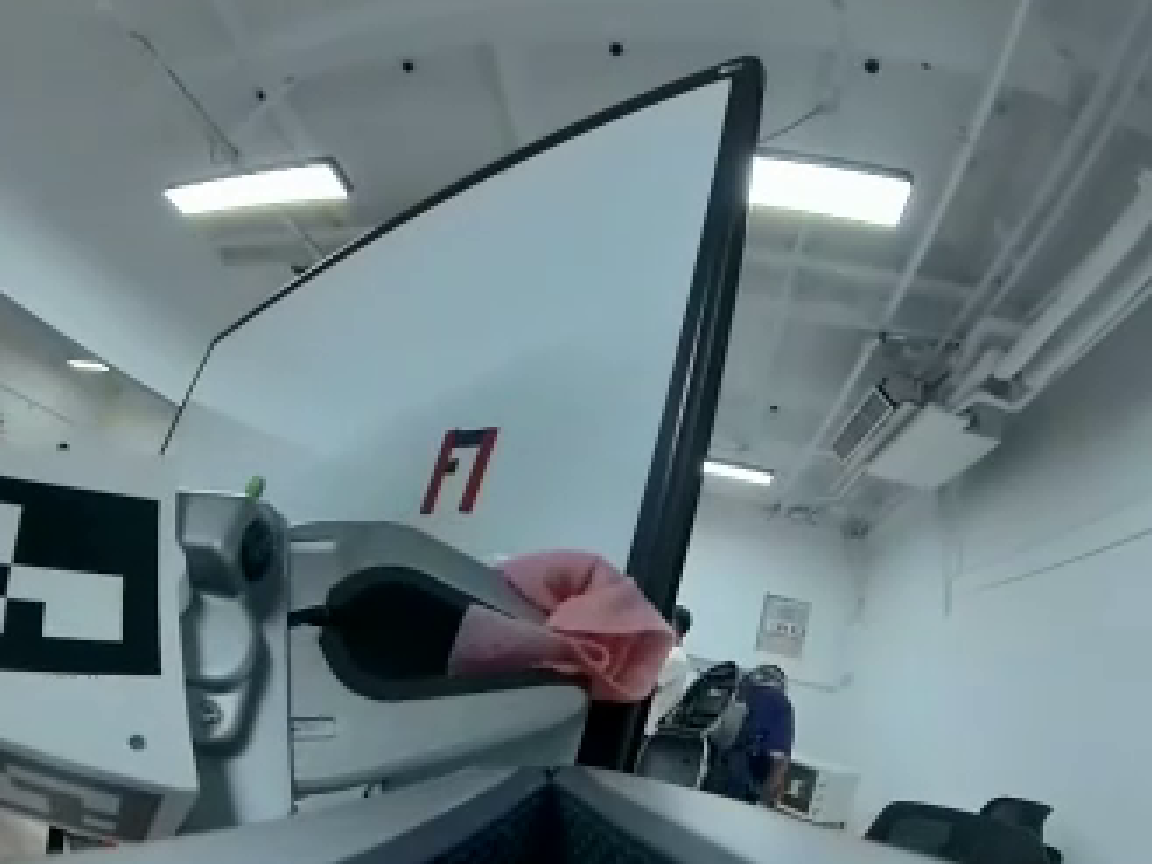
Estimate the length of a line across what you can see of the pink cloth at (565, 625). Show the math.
Physical size ~ 4.3 cm
Edge pixels: (558, 670), (579, 553)
Size in the image = sqrt((579 - 558)**2 + (670 - 553)**2) = 119 px
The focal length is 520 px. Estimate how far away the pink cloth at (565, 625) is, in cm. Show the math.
Depth = focal length * physical size / size in the image = 520 * 4.3 / 119 = 18.8 cm
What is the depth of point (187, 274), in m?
4.196
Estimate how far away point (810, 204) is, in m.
1.746
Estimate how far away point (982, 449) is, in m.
2.988
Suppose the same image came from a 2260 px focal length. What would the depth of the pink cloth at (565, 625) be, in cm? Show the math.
Depth = focal length * physical size / size in the image = 2260 * 4.3 / 119 = 81.7 cm
